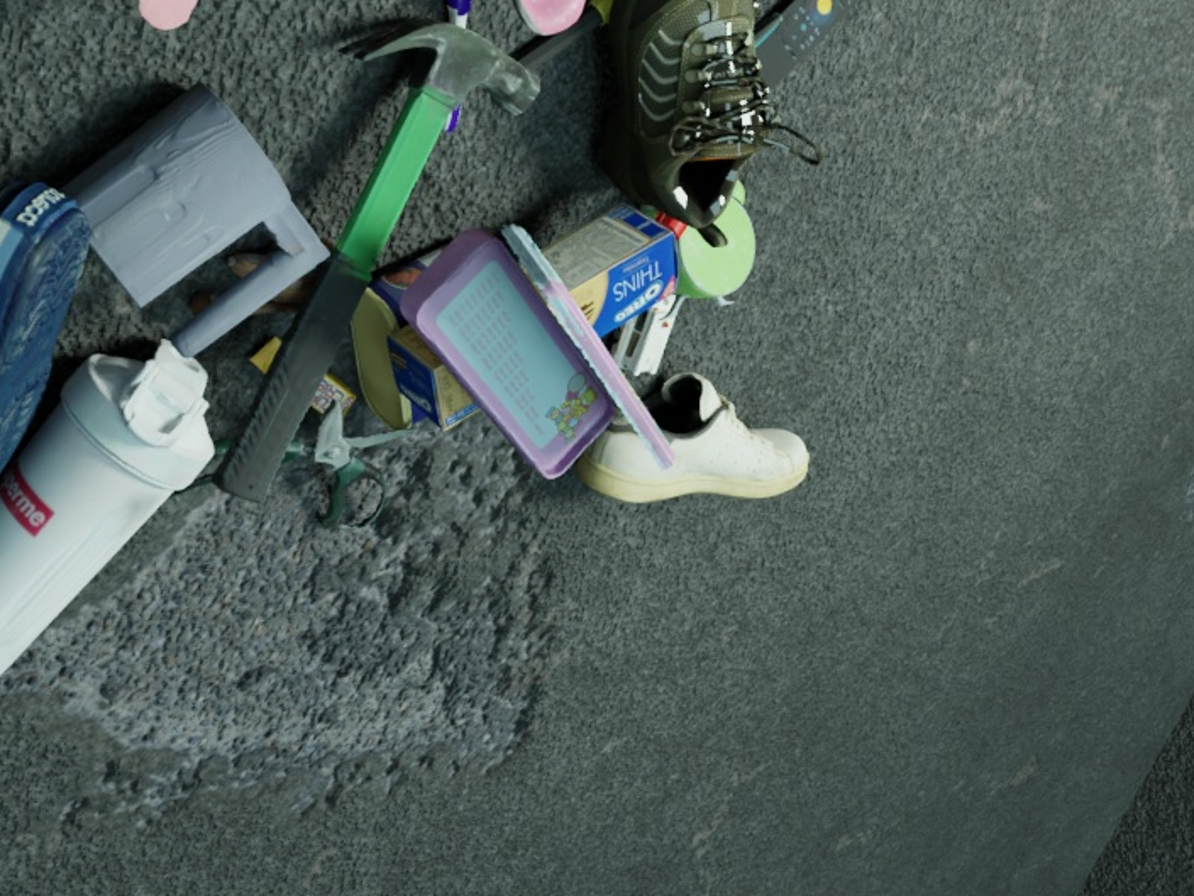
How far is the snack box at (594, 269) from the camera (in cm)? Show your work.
Opposite edges: (393, 379), (673, 234)
Real size ≈ 21.1 cm
Size in pixels = √((673 − 393)² + (379 − 234)²) = 315 px
Focal length ≈ 1550 px
Distance from the camera = focal length × real size ÷ size in pixels = 1550 × 21.1 ÷ 315 = 103.8 cm
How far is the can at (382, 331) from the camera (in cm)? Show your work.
Opposite edges: (399, 263), (391, 429)
Real size ≈ 11.4 cm
Size in pixels = √((399 − 391)² + (429 − 263)²) = 166 px
Distance from the camera = focal length × real size ÷ size in pixels = 1550 × 11.4 ÷ 166 = 106.4 cm
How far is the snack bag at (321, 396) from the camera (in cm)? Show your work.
Opposite edges: (261, 346), (348, 410)
Real size ≈ 7.2 cm
Size in pixels = √((348 − 261)² + (410 − 346)²) = 108 px
Distance from the camera = focal length × real size ÷ size in pixels = 1550 × 7.2 ÷ 108 = 103.3 cm
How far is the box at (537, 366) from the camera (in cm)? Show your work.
Opposite edges: (487, 232), (659, 463)
Real size ≈ 17.9 cm
Size in pixels = √((659 − 487)² + (463 − 232)²) = 288 px
Distance from the camera = focal length × real size ÷ size in pixels = 1550 × 17.9 ÷ 288 = 96.3 cm
